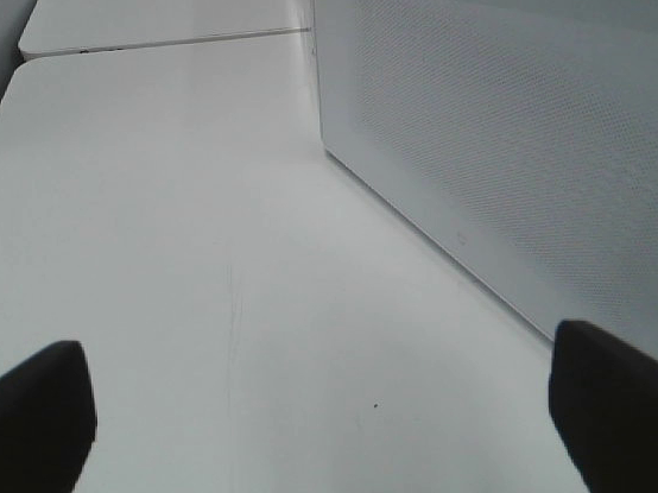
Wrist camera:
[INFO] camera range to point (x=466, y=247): 0.433 m
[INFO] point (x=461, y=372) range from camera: 0.397 m
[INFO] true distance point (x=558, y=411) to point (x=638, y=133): 0.195 m
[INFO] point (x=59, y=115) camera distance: 0.606 m
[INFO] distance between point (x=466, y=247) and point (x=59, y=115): 0.439 m
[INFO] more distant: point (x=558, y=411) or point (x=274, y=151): point (x=274, y=151)
